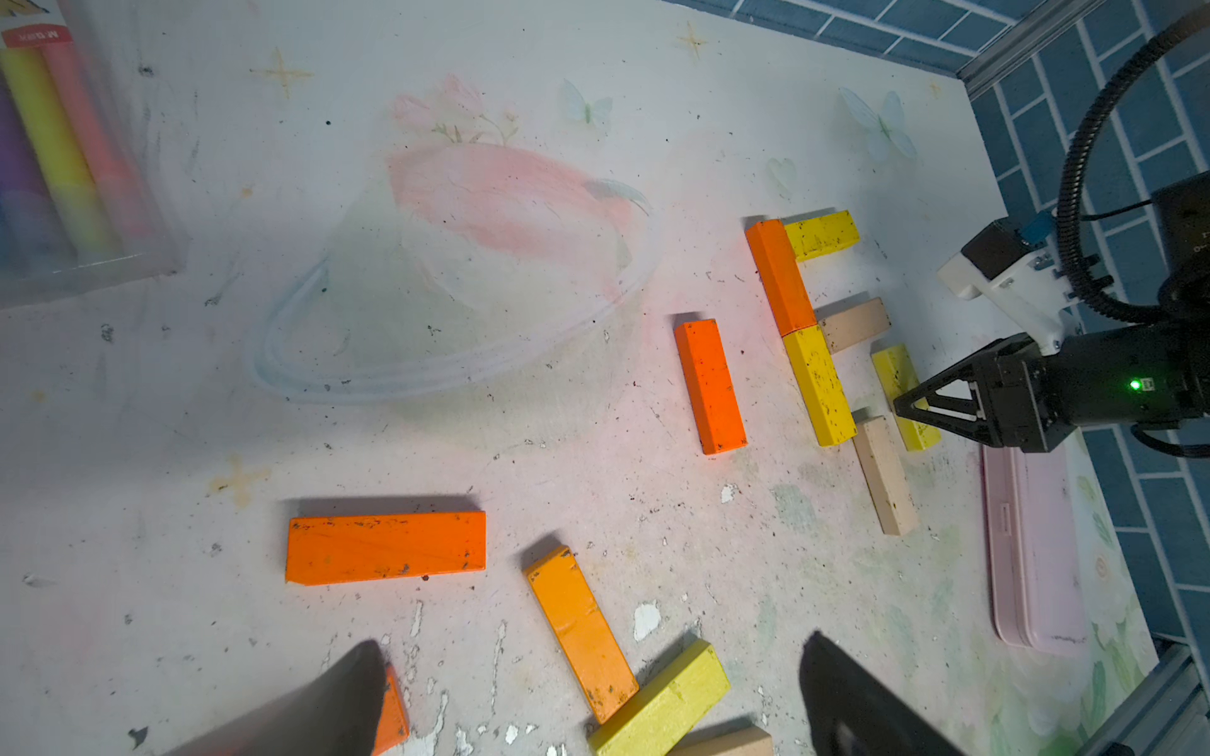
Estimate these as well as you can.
I'm about to grab the orange bar at x=556, y=578. How wide is it? A rough figure will do. 3cm
How far does the orange bar at x=556, y=578 lie from the point of view of this shot? A rough figure will do. 24cm
Please tell me how long the orange bar at x=556, y=578 is. A rough figure will do. 9cm
